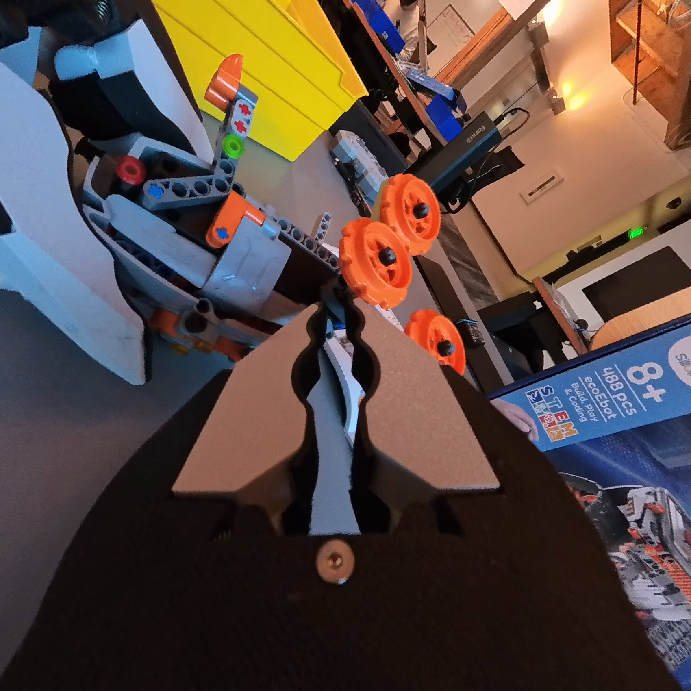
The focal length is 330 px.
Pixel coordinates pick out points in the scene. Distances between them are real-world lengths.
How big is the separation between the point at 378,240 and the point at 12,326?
0.477 feet

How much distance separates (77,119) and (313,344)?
0.14 metres

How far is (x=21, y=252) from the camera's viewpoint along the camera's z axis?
0.266 feet

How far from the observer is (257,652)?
1.69 inches

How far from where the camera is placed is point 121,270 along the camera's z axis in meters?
0.11

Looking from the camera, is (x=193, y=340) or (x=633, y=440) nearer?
(x=193, y=340)

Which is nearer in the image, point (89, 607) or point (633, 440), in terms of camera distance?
point (89, 607)

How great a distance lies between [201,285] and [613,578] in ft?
0.44

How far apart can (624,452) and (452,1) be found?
711.9 cm

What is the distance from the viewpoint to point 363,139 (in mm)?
486

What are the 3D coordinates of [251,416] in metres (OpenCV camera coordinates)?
(-0.023, 0.017, 0.080)

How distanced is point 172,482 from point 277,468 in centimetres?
2.1

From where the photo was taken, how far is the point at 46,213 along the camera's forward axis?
3.33 inches

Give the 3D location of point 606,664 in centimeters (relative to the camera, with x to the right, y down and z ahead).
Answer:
(3.2, 3.9, 4.3)

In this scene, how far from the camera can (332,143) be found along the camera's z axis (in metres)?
0.44

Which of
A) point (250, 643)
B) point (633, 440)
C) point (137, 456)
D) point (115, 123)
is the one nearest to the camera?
point (250, 643)

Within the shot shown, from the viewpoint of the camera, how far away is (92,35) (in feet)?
0.34

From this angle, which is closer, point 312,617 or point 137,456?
point 312,617

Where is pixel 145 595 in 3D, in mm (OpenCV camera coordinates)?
(-29, 35, 48)

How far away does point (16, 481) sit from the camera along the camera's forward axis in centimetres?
10.6

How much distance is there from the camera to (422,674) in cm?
4.2

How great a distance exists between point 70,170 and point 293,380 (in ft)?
0.29

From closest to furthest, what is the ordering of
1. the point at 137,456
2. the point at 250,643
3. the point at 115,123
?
the point at 250,643 → the point at 137,456 → the point at 115,123
